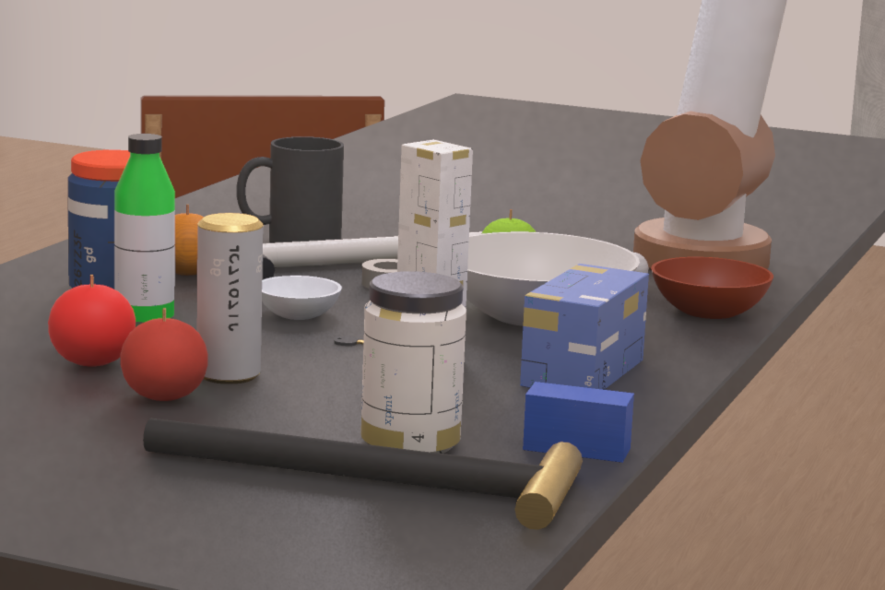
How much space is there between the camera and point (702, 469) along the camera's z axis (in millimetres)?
4252

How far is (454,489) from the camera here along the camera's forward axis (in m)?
1.442

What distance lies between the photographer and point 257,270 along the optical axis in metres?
1.653

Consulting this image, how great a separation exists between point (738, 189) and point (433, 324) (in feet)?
2.097

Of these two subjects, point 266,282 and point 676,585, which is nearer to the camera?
point 266,282

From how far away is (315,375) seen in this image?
5.576 ft

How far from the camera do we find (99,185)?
1870 mm

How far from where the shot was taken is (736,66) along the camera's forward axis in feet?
6.640

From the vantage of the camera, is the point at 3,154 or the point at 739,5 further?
the point at 3,154

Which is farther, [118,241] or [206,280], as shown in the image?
[118,241]

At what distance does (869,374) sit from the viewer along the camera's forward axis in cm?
495.8

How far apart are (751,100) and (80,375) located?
2.491 feet

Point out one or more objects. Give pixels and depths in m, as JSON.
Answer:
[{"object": "bowl", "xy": [713, 274], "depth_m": 1.985}, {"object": "hammer", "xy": [380, 464], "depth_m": 1.448}]

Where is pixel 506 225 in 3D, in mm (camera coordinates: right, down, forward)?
(64, -69, 2019)

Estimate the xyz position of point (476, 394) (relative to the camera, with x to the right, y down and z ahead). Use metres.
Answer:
(0.028, 0.082, 1.668)

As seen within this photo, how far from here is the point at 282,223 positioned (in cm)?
211.4

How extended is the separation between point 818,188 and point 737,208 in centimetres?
47.3

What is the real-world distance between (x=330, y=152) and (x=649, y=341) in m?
0.442
